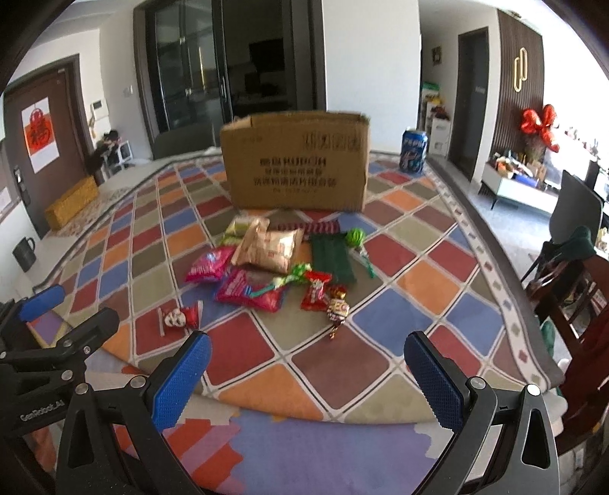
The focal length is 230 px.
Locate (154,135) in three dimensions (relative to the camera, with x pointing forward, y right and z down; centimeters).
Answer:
(151.0, -134.7, -111.4)

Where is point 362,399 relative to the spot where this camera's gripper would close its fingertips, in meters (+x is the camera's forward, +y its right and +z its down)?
(0.035, 0.043, 0.075)

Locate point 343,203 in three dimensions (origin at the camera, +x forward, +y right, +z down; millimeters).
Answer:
(364, 56, -93)

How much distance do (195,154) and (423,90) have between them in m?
3.830

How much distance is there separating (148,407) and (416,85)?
166.5 centimetres

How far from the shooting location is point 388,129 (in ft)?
4.202

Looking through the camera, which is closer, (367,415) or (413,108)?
(367,415)

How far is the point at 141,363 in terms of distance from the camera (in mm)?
186

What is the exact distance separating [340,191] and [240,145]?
0.558 ft

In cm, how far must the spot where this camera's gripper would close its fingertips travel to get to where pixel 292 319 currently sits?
11.0

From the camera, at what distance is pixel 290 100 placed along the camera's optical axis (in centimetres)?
145.2

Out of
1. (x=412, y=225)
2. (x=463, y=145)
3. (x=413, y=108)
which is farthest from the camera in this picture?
(x=463, y=145)

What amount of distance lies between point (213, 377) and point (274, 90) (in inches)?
151.91

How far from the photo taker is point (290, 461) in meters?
0.132

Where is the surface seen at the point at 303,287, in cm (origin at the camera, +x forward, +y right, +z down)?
(26.6, -0.5, 2.8)

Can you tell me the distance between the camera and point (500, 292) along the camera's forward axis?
0.767ft

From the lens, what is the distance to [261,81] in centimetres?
278.4

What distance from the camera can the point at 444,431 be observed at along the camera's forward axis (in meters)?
0.134

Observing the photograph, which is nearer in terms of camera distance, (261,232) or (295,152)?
(261,232)

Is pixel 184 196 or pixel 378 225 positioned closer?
pixel 378 225

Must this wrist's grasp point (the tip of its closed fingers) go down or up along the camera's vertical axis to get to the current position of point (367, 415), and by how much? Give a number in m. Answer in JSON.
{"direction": "down", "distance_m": 0.085}

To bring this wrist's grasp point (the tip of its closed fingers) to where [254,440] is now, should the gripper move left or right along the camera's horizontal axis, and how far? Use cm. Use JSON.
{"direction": "left", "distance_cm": 4.4}

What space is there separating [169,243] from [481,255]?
502mm

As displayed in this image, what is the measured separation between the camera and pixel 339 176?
33.0 cm

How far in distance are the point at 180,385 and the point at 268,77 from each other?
12.987 ft

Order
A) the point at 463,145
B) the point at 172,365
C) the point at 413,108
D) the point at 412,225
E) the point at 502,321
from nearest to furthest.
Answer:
the point at 172,365
the point at 502,321
the point at 412,225
the point at 413,108
the point at 463,145

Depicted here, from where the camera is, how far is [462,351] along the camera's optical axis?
0.613 feet
